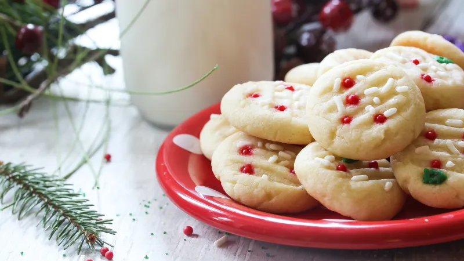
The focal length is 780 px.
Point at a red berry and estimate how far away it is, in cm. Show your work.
Pixel: (29, 39)
Opposite edges: (21, 51), (37, 25)
Size in pixels = √((37 - 21)² + (51 - 25)²) = 31 px
Physical size ≈ 1.6 cm
Depth = focal length · physical size / size in pixels = 780 · 1.6 / 31 = 40.3 cm
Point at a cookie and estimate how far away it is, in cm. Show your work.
Pixel: (365, 109)
Opposite edges: (306, 109), (424, 111)
Size in pixels = √((424 - 306)² + (111 - 109)²) = 118 px
Physical size ≈ 4.5 cm
Depth = focal length · physical size / size in pixels = 780 · 4.5 / 118 = 29.7 cm
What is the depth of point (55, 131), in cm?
41.6
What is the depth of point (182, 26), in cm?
36.6
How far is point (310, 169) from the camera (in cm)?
29.3
